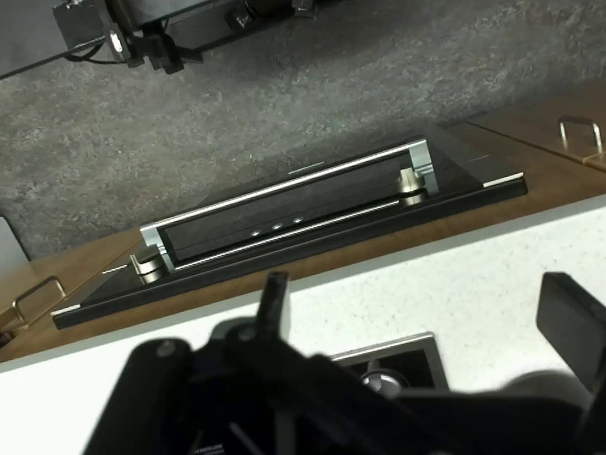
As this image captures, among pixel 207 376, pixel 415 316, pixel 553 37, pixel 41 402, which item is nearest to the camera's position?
pixel 207 376

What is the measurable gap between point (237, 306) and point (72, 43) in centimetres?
33.1

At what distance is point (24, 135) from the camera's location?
134.6 centimetres

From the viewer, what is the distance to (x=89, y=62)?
4.154 feet

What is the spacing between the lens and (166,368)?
0.103 m

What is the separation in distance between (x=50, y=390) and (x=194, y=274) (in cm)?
18.5

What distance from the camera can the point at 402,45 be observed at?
3.869 feet

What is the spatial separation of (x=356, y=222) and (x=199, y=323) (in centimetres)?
21.3

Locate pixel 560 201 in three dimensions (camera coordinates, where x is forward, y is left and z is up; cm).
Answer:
(44.2, -25.1, 2.5)

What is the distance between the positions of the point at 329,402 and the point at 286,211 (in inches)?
23.85

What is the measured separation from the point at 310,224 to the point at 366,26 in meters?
0.793

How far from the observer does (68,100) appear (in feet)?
4.272

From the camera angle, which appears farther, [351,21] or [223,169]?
[223,169]

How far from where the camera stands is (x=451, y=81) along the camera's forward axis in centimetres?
119.1

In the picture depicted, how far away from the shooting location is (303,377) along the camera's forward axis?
0.301 feet

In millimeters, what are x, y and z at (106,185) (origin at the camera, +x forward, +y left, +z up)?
(1374, 570, 122)

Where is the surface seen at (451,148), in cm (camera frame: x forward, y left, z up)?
(73.7, -24.0, 12.8)

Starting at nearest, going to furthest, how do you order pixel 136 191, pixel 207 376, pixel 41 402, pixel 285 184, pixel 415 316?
pixel 207 376 → pixel 415 316 → pixel 41 402 → pixel 285 184 → pixel 136 191

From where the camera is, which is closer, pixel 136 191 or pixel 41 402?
pixel 41 402

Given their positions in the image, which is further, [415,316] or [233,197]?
[233,197]

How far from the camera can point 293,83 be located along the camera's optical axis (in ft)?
4.051

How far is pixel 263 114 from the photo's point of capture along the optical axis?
1268 mm
